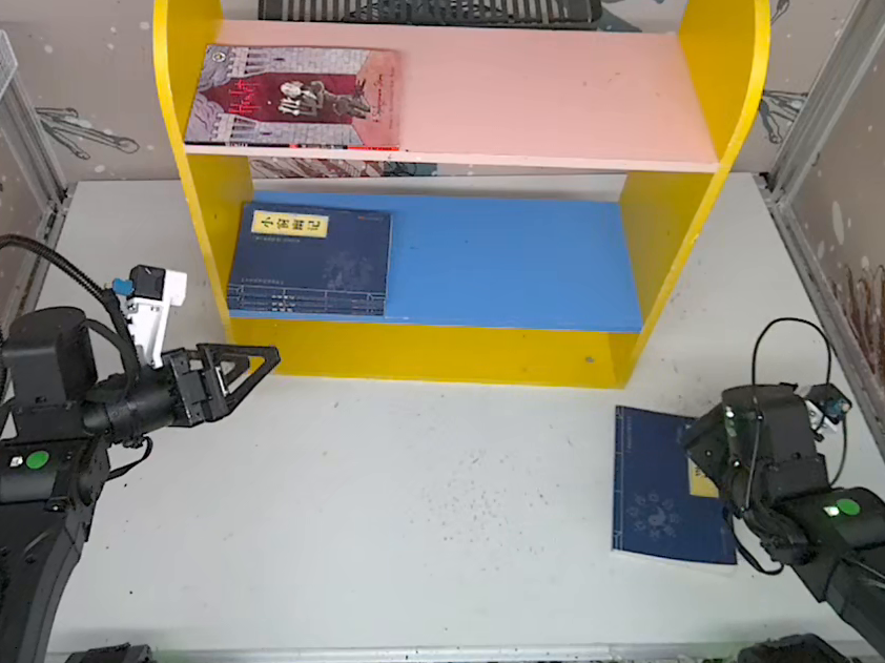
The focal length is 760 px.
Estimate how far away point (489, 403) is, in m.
0.976
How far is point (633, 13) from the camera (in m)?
1.038
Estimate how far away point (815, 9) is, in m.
1.031
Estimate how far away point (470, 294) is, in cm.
90.5
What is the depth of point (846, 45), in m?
1.054
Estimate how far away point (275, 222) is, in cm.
93.9
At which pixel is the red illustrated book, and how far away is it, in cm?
(248, 95), 73.3 cm
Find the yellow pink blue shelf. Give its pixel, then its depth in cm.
(543, 185), 121.4 cm
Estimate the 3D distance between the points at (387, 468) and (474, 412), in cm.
13.2
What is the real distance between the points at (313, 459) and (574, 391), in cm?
35.3
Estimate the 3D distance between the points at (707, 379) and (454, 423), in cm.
34.4
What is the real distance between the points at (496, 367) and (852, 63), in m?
0.669
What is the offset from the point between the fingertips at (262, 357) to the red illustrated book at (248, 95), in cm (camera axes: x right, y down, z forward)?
-1.3, -25.2, -0.2
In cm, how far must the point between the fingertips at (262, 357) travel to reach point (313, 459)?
24.9
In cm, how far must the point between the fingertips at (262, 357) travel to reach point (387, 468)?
27.8
